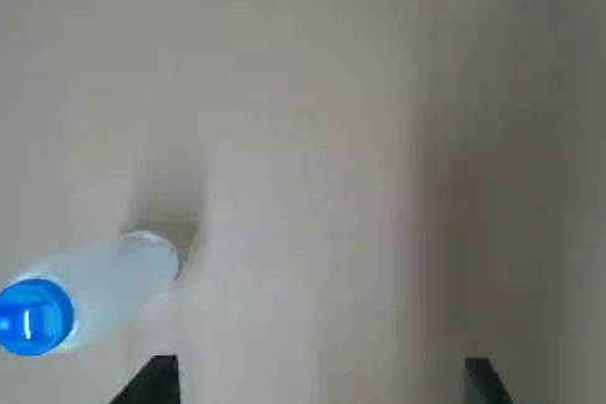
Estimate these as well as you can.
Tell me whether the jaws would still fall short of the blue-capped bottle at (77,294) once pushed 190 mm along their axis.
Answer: Yes
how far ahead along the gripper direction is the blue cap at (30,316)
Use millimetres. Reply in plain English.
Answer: Depth-wise, along the approach, the blue cap at (30,316) lies in front of the fingers by 224 mm.
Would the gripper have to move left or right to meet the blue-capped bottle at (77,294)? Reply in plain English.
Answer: In the photo, the blue-capped bottle at (77,294) is found to the left of the gripper.
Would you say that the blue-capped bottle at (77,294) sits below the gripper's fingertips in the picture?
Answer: No.
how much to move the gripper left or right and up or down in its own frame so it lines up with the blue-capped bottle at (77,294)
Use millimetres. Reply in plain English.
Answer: The in-plane displacement from the gripper axis to the blue-capped bottle at (77,294) amounts to 236 mm left and 60 mm down.
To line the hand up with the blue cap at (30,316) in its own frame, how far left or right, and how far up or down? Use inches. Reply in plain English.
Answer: The alignment correction needed for the blue cap at (30,316) in gripper coordinates is 10.1 in left and 2.6 in down.
